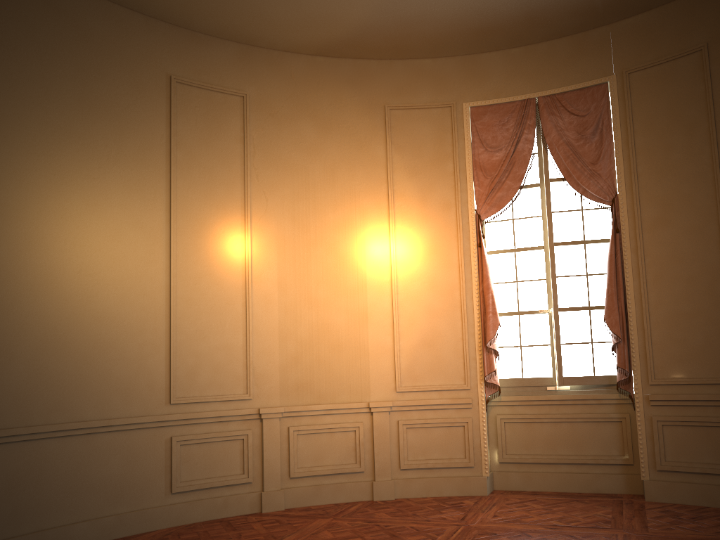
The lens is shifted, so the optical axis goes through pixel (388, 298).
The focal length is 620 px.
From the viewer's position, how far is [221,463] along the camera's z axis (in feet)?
17.4

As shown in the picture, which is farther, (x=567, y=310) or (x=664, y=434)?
(x=567, y=310)

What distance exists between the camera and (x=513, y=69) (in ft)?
20.0

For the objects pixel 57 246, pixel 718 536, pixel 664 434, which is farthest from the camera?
pixel 664 434

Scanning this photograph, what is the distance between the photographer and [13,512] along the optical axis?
4.16m

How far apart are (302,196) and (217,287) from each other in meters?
1.19

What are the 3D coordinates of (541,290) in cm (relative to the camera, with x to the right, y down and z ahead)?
(147, -8, 600)

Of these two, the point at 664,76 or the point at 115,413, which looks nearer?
the point at 115,413

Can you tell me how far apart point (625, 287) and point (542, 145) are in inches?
62.2

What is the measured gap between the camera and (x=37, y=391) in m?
4.36

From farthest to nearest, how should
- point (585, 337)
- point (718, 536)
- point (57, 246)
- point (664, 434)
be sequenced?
point (585, 337) > point (664, 434) > point (57, 246) > point (718, 536)

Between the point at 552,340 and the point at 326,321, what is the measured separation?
2.14 metres

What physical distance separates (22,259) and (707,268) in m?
5.22

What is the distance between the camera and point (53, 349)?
4.48m

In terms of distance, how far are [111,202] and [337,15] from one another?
8.18 ft

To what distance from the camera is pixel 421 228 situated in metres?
6.06

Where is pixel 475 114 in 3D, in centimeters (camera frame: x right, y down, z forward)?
(85, -181, 614)

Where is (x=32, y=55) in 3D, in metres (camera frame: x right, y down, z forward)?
(-2.60, -1.77, 4.55)

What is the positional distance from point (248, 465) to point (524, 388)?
8.67 ft

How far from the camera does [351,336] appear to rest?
19.2 feet

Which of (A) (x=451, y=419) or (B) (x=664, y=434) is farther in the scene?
(A) (x=451, y=419)

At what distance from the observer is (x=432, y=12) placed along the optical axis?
5.44 m

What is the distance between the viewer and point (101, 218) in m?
4.87
